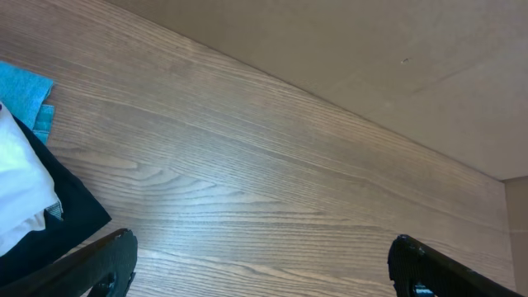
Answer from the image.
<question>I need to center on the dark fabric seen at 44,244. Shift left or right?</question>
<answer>From what I can see, left.</answer>
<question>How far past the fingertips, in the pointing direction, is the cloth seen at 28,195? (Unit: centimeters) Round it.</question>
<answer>16 cm.</answer>
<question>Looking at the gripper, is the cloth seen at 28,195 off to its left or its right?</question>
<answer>Left, as far as I can tell.</answer>
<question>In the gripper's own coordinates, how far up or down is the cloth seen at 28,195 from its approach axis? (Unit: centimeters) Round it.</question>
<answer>The TCP, moving up or down in the gripper's own frame to center on the cloth seen at 28,195, needs to go 9 cm down.</answer>
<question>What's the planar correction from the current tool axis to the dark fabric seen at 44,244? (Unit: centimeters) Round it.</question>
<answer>The gripper should go 27 cm to the left and 18 cm down.</answer>
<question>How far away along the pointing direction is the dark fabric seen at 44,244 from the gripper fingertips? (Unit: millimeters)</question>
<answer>Estimated 170 mm.</answer>
